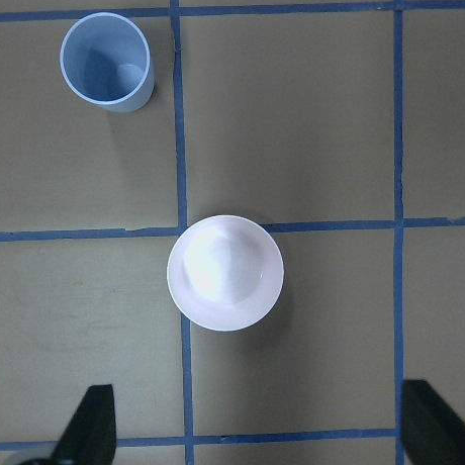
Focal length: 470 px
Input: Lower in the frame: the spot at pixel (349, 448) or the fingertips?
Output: the spot at pixel (349, 448)
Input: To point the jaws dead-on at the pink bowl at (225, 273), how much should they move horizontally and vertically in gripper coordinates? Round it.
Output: 1 centimeter left, 4 centimeters down
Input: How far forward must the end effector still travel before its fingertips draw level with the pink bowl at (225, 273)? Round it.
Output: approx. 36 centimeters
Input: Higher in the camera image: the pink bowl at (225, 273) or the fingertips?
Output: the pink bowl at (225, 273)
